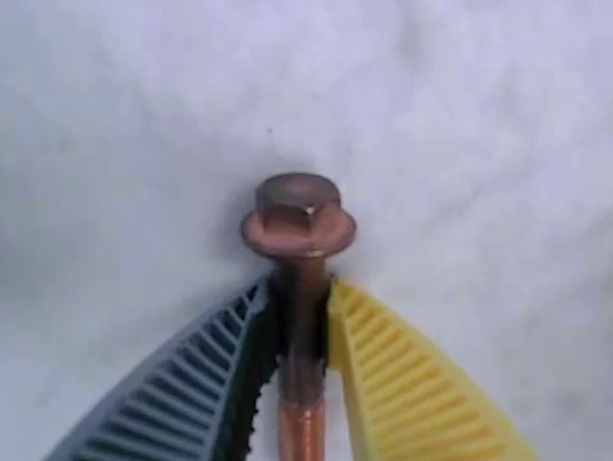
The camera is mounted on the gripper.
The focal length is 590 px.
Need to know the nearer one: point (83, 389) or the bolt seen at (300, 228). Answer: The bolt seen at (300, 228) is closest.
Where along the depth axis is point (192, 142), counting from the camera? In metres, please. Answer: 0.12 metres, roughly.
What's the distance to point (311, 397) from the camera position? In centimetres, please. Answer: About 13 centimetres.
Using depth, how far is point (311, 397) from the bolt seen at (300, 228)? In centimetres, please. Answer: Straight line: 4 centimetres.
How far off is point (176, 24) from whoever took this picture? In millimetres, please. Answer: About 111 millimetres from the camera.
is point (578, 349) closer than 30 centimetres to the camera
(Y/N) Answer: Y
